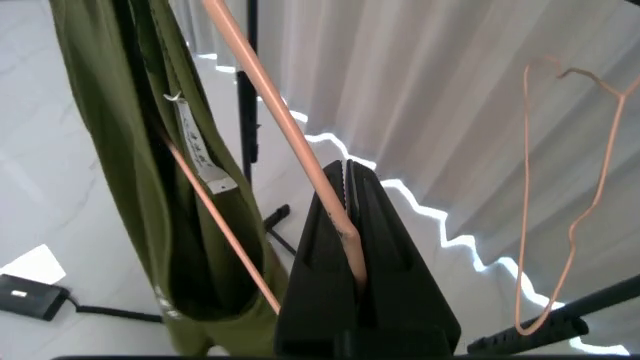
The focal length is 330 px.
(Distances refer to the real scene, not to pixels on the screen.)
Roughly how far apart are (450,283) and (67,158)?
5.502 feet

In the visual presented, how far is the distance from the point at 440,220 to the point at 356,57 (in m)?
0.785

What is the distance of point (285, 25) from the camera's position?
4.514ft

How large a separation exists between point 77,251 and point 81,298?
179mm

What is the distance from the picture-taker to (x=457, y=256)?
4.460 ft

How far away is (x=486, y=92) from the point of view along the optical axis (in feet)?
3.211

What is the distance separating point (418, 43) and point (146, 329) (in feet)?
4.149

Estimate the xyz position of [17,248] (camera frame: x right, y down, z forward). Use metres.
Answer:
(-1.023, 0.237, 1.090)

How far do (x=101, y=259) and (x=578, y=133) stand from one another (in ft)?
5.108

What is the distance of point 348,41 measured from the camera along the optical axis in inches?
47.95

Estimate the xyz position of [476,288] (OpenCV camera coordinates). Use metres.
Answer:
(0.648, 0.439, 1.283)

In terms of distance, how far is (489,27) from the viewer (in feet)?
2.849

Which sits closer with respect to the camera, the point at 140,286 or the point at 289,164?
the point at 140,286

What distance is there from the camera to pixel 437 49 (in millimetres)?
1003

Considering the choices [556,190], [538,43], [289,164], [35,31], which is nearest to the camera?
[538,43]

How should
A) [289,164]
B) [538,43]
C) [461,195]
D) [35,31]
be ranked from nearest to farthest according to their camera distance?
1. [538,43]
2. [461,195]
3. [289,164]
4. [35,31]

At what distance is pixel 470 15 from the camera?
883 mm

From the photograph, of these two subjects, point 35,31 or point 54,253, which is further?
point 35,31

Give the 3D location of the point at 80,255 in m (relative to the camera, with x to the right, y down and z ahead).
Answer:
(-0.824, 0.267, 1.115)

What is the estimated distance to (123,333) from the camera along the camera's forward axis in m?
0.996

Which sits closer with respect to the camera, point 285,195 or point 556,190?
point 556,190

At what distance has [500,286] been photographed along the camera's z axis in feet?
4.264

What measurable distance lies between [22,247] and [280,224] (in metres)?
0.900
